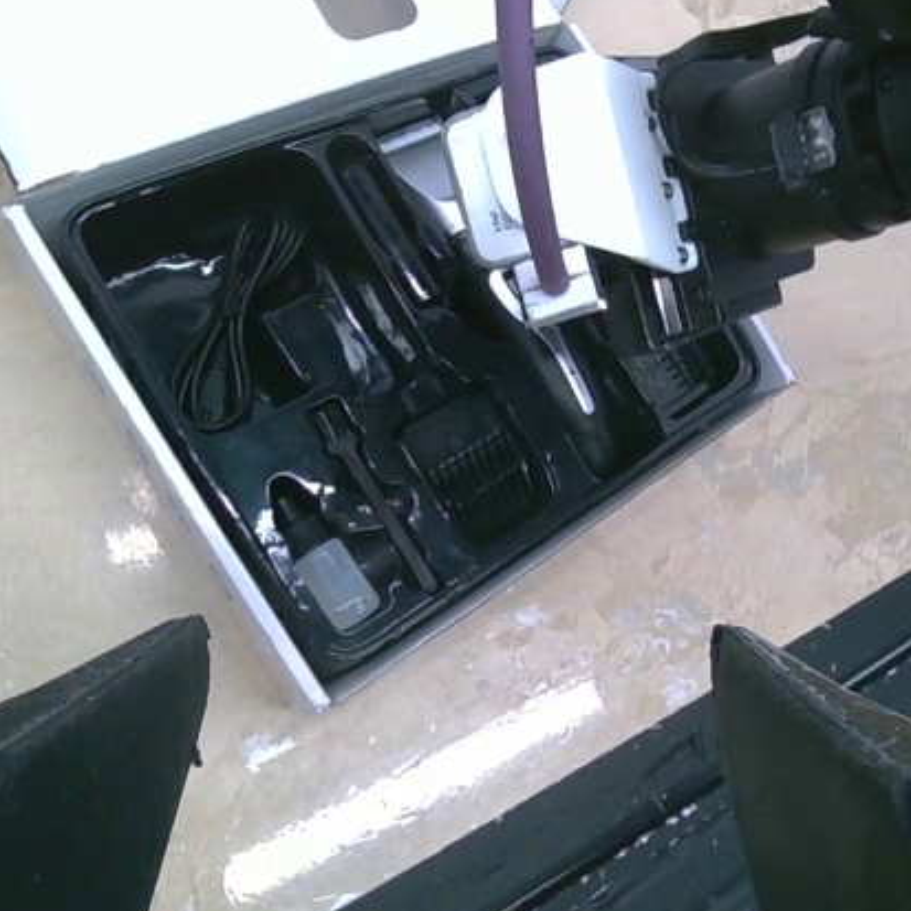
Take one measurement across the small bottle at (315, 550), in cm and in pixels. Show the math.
Physical size: about 5.6 cm
Endpoints: (278, 493), (361, 621)
Apparent size = sqrt((361 - 278)^2 + (621 - 493)^2) = 153 px
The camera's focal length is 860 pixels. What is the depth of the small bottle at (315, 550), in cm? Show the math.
Depth = focal length * physical size / apparent size = 860 * 5.6 / 153 = 31.5 cm
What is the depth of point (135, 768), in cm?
11.7
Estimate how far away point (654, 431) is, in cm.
39.2
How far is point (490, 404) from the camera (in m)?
0.364
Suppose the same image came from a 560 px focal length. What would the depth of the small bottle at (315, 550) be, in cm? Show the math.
Depth = focal length * physical size / apparent size = 560 * 5.6 / 153 = 20.5 cm
